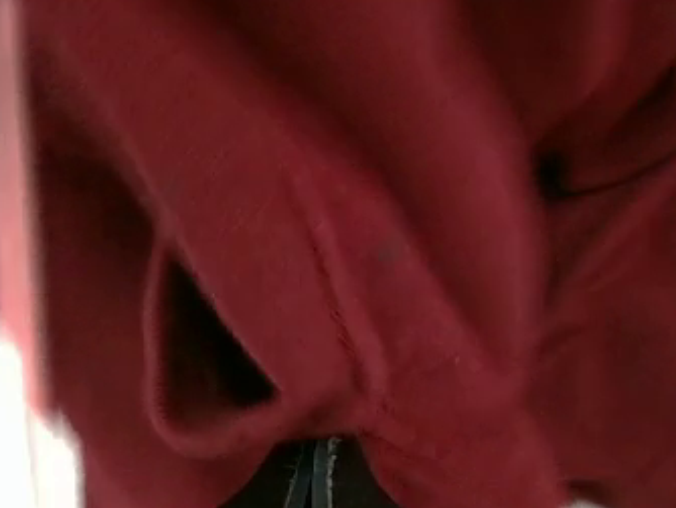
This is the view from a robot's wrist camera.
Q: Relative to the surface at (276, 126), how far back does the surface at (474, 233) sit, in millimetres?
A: 45 mm
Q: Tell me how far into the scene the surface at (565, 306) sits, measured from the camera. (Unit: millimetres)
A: 289 mm
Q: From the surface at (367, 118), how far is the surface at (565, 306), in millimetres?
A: 166 mm
